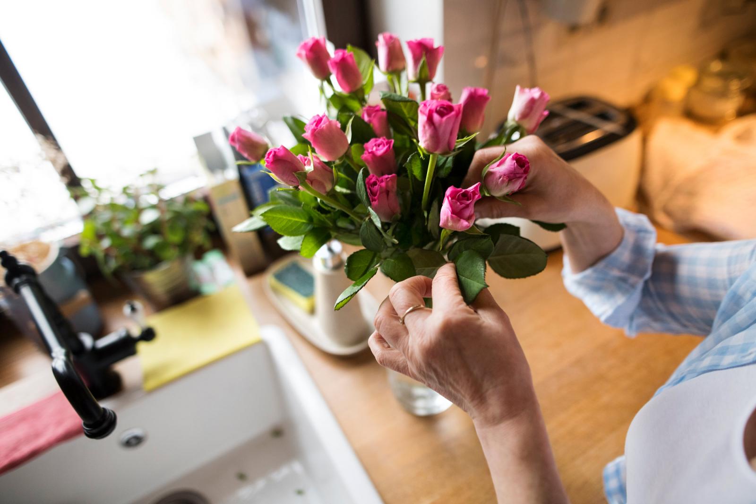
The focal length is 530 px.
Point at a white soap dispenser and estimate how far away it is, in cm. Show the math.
Pixel: (328, 294)
Edge pixels: (323, 245), (349, 346)
Span in pixels = sqrt((349 - 323)**2 + (346 - 245)**2) = 104 px
Physical span ~ 13.1 cm
Depth = focal length * physical span / span in pixels = 530 * 13.1 / 104 = 66.8 cm
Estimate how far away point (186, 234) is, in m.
0.740
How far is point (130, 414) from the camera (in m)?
0.671
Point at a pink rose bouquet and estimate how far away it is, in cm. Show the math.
Pixel: (397, 172)
Edge pixels: (236, 131), (562, 226)
Span in pixels = sqrt((562 - 236)**2 + (226 - 131)**2) = 340 px
Physical span ~ 28.9 cm
Depth = focal length * physical span / span in pixels = 530 * 28.9 / 340 = 45.0 cm
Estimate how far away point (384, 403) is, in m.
0.650
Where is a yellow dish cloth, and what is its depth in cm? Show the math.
Pixel: (196, 335)
Edge pixels: (143, 365), (247, 308)
Span in pixels = sqrt((247 - 143)**2 + (365 - 308)**2) = 119 px
Physical span ~ 16.7 cm
Depth = focal length * physical span / span in pixels = 530 * 16.7 / 119 = 74.4 cm
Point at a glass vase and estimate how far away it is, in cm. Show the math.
Pixel: (416, 395)
Edge pixels: (389, 380), (444, 411)
Span in pixels = sqrt((444 - 389)**2 + (411 - 380)**2) = 63 px
Physical span ~ 7.4 cm
Depth = focal length * physical span / span in pixels = 530 * 7.4 / 63 = 62.3 cm
